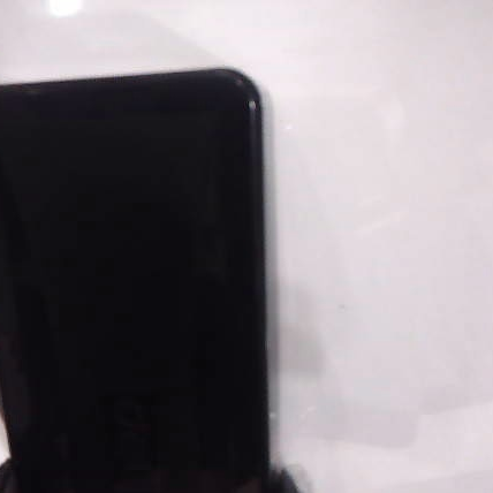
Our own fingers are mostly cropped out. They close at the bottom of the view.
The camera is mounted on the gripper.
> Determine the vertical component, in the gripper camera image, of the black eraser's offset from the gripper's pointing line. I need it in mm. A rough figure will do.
Go 24 mm up.
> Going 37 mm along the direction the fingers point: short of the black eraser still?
No.
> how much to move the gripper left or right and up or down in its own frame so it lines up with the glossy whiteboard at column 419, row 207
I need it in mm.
You'd move 51 mm right and 41 mm up.
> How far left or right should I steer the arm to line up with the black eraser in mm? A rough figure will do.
That's 5 mm left.
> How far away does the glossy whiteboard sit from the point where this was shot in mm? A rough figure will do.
Somewhere near 99 mm.
